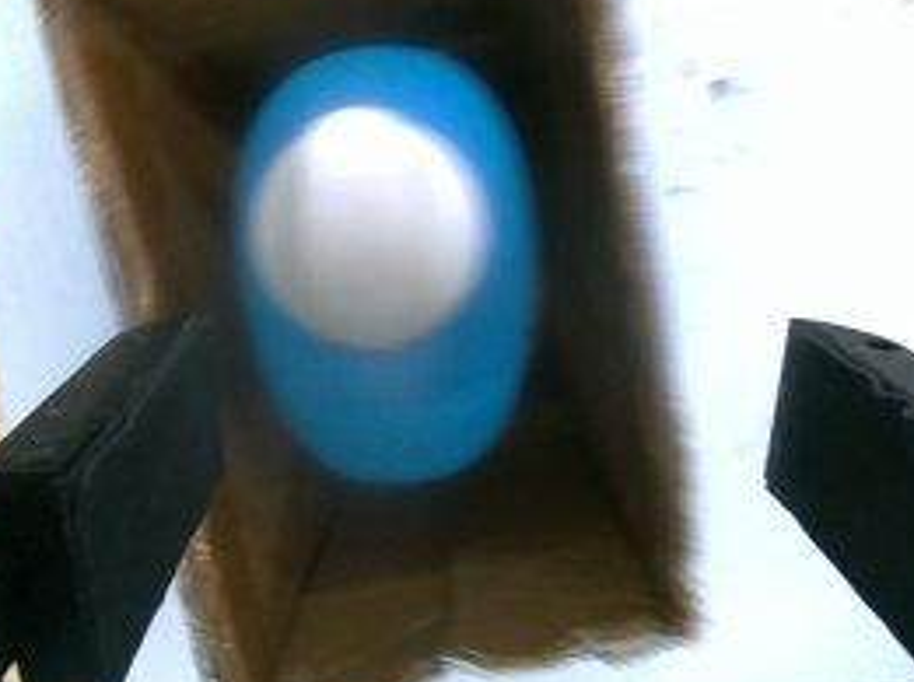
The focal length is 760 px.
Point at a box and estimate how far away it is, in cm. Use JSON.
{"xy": [506, 568], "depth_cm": 17.8}
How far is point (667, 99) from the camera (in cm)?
29.4
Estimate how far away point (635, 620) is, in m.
0.149
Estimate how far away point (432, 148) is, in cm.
10.1
